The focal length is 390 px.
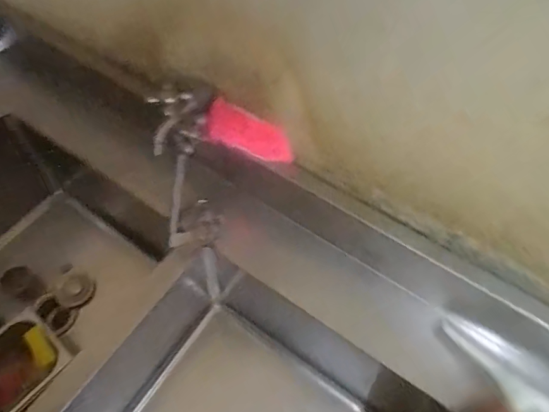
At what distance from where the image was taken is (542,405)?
0.59 m

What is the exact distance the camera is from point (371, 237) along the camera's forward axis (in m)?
0.69

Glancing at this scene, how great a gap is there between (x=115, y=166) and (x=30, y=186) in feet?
0.74

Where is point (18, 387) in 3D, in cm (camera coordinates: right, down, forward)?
(-52.0, 36.8, 76.4)

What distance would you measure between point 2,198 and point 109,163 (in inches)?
11.24

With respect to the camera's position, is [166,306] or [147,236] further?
[147,236]

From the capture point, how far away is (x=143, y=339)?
875 mm

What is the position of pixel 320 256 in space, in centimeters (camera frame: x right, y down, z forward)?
(8.3, 9.1, 71.2)

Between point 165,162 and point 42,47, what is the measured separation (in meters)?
0.36

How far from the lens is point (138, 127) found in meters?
0.89

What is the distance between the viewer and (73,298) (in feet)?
2.94

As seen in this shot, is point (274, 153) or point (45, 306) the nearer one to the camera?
point (274, 153)

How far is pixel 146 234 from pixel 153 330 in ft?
1.02

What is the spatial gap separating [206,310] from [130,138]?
441mm

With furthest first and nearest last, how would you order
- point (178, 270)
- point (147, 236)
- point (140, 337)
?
point (147, 236) → point (140, 337) → point (178, 270)

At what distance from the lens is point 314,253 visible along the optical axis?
0.71 metres

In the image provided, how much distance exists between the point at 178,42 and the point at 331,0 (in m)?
0.28

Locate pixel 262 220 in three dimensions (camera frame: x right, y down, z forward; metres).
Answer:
(-0.022, 0.026, 0.701)

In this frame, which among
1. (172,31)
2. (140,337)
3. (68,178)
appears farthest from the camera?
(68,178)

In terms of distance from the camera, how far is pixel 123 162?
95.1 centimetres

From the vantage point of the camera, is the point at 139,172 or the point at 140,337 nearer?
the point at 140,337

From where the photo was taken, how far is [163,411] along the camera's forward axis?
87.3 centimetres

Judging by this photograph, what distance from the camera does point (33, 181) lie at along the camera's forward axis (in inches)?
37.40
